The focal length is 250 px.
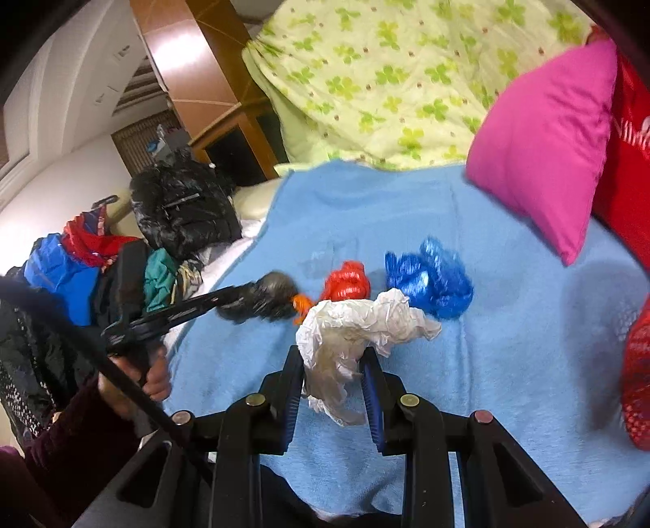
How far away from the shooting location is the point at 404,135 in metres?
0.705

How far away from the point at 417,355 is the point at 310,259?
29.4 centimetres

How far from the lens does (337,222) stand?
54.1cm

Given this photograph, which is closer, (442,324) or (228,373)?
(442,324)

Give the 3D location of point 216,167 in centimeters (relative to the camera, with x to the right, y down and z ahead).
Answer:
(-54.7, -58.2, 103.1)

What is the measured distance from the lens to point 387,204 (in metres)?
0.512

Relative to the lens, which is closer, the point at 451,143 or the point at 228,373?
the point at 228,373

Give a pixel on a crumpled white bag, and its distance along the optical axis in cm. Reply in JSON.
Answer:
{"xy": [362, 325], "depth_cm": 11.4}

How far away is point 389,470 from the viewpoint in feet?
0.537

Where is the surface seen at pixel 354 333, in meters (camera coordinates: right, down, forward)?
(0.013, 0.022, 0.118)

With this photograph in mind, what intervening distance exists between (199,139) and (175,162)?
0.179 meters

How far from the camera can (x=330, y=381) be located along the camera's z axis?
11.6 centimetres

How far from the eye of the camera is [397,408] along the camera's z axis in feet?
0.247

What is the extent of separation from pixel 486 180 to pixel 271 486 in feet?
1.870

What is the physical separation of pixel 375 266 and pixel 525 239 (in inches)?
9.36

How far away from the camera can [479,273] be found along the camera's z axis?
27.4cm

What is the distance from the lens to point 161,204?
70.3 centimetres

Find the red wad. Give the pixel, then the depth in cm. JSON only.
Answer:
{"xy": [347, 280], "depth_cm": 31.3}

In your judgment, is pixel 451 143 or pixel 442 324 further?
pixel 451 143
